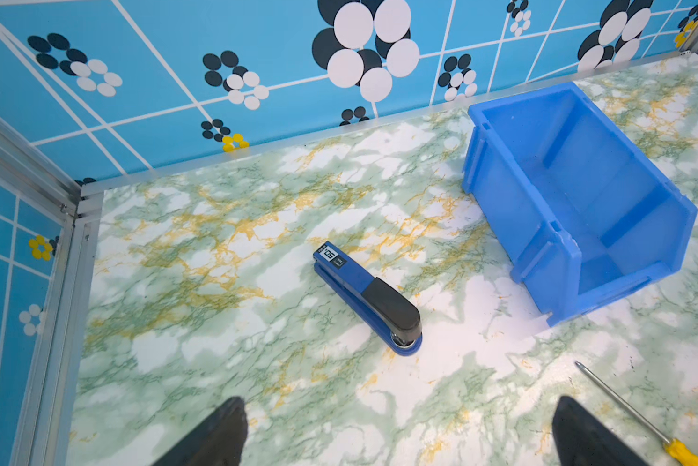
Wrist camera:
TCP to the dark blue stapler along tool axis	7 in
